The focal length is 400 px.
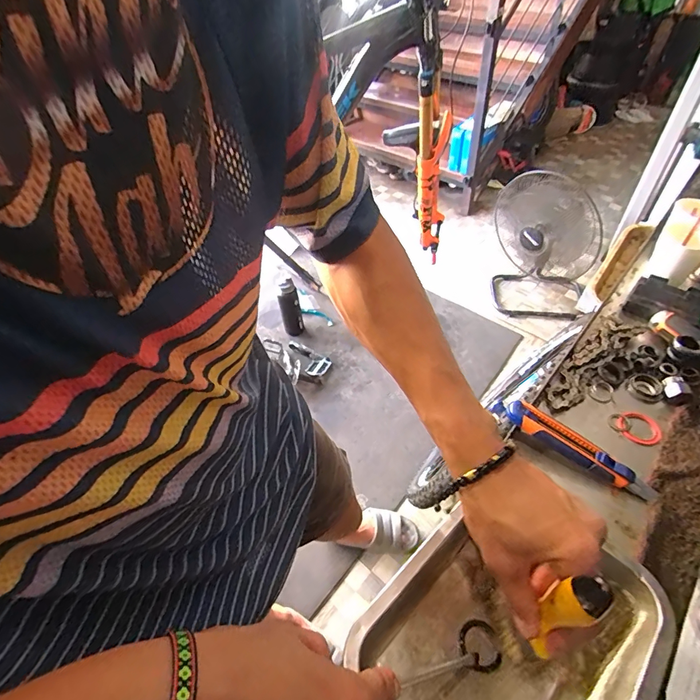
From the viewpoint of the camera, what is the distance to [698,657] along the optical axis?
34.3 cm

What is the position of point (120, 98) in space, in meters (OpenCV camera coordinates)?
(-0.097, -0.106, 0.169)

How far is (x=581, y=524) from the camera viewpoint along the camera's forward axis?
0.893 ft

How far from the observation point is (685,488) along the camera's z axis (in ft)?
1.46

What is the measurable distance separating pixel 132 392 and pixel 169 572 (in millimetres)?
175

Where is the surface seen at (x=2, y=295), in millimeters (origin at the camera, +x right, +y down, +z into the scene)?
(-135, -21, 156)

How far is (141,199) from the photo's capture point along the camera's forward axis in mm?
189

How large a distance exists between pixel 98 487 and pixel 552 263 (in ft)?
7.67

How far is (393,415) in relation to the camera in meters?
1.53

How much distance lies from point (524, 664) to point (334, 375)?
1.39m

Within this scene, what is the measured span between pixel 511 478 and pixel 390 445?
119.4cm

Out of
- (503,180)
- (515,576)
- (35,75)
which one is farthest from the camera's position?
(503,180)

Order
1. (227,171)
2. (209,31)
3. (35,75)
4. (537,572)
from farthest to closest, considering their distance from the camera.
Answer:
(537,572) > (227,171) > (209,31) > (35,75)

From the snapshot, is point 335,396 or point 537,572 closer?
point 537,572

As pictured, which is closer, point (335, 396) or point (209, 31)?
point (209, 31)

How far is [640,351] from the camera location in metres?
0.58

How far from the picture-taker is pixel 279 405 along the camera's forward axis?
0.46 m

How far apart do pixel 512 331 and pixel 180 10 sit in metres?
1.92

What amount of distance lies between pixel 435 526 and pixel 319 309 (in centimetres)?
112.1

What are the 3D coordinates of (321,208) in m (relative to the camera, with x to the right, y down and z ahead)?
(-0.023, -0.113, 0.321)

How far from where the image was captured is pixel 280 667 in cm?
17.7

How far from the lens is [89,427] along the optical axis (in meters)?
0.20
